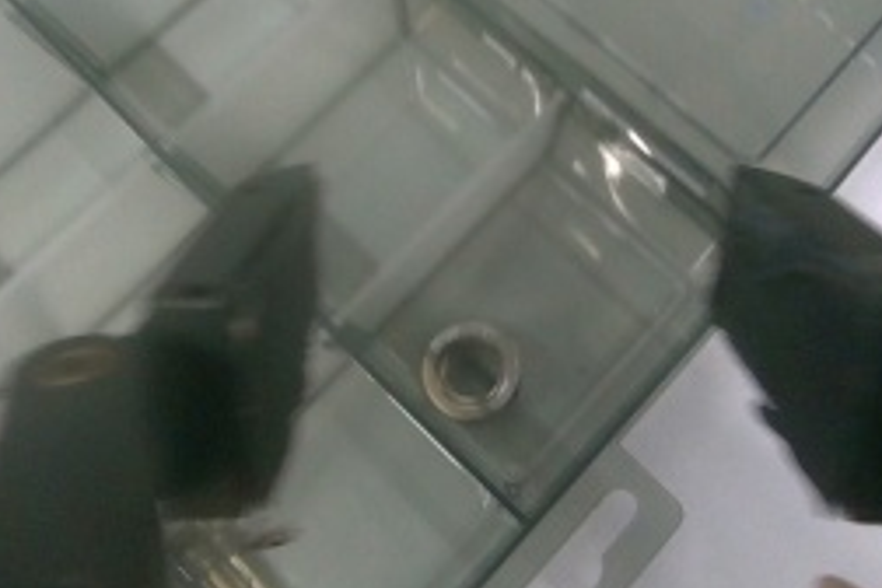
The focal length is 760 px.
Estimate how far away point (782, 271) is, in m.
0.084
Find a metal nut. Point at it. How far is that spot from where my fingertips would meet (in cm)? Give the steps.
Where the fingertips would meet: at (503, 232), depth ≈ 11.2 cm
Metal nut: at (460, 365), depth ≈ 17.4 cm
Forward = object depth − fingertip depth = 17.4 − 11.2 = 6.2 cm
Right of the fingertips ≈ -0.5 cm
Down from the fingertips ≈ 3.4 cm
Total distance = √(forward² + right² + down²) = √(6.2² + (-0.5)² + 3.4²) = 7.1 cm
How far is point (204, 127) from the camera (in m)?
0.152
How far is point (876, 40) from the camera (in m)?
0.192
